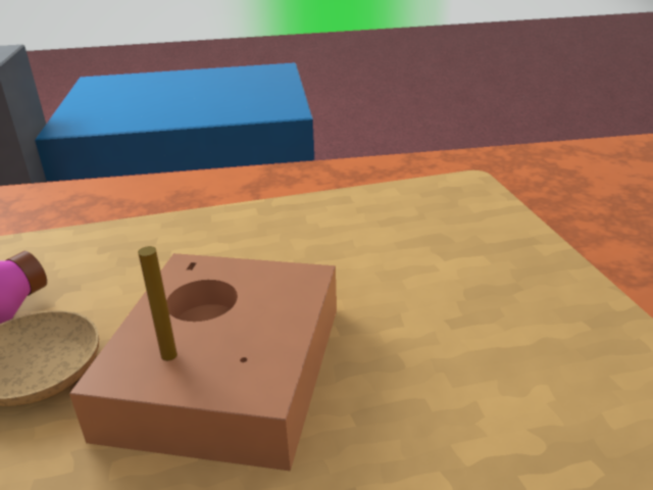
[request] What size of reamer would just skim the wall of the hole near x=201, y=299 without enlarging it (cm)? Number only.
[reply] 4.5
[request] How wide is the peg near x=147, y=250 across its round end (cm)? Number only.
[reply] 0.9
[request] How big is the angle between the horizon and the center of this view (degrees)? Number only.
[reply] 31
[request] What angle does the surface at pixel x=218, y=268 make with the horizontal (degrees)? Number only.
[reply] 0
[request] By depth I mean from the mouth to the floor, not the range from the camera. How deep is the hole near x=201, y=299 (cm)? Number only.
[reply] 2.0
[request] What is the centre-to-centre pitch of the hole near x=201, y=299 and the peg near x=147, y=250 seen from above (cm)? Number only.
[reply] 5.3
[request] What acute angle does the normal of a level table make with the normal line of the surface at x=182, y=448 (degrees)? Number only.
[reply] 90
